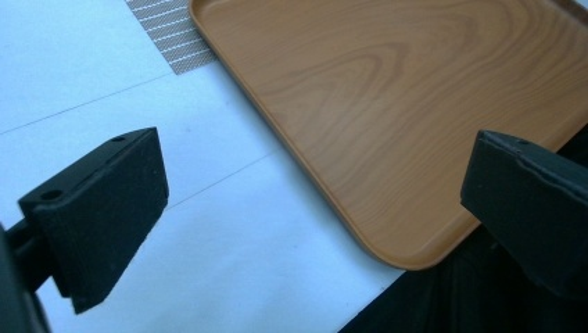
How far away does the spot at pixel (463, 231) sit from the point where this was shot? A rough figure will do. 185 millimetres.
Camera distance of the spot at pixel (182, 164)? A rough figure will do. 186 millimetres.
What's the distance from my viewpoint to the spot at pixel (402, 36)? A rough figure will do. 268 millimetres.
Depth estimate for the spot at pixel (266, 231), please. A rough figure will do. 176 millimetres.
